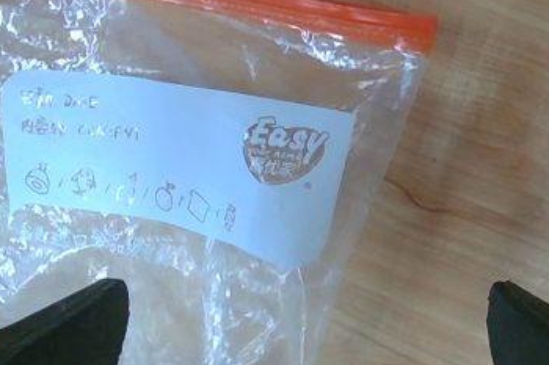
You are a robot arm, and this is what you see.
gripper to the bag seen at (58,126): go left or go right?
The side of the gripper that the bag is on is the left.

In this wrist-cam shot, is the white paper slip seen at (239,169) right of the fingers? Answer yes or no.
No

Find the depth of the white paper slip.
The distance between the lens and the white paper slip is 0.197 m.

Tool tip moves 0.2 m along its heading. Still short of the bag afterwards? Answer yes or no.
No

